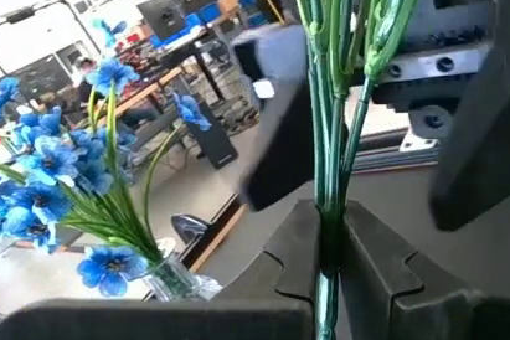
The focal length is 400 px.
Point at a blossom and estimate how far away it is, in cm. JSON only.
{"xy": [111, 266], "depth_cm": 22.9}
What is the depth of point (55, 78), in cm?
428.9
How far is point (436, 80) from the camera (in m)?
0.15
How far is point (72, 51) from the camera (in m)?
4.36
